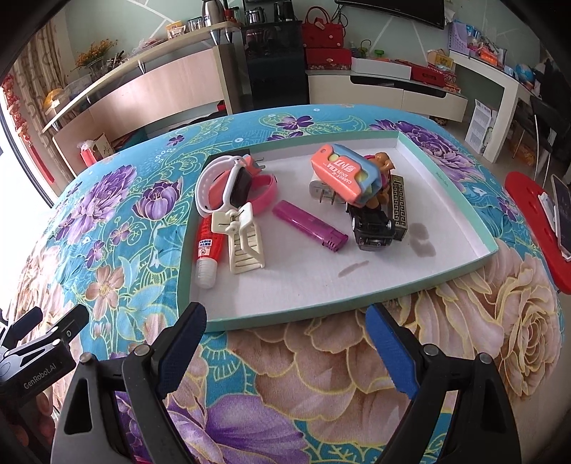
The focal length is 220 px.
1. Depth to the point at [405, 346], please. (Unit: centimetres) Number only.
6.9
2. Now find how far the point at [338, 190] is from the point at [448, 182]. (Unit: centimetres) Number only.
15.0
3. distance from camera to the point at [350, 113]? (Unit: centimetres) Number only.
36.6
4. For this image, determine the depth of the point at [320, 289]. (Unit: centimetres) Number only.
17.5
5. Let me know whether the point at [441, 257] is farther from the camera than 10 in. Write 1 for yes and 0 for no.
0
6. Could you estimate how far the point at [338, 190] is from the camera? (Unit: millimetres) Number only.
186
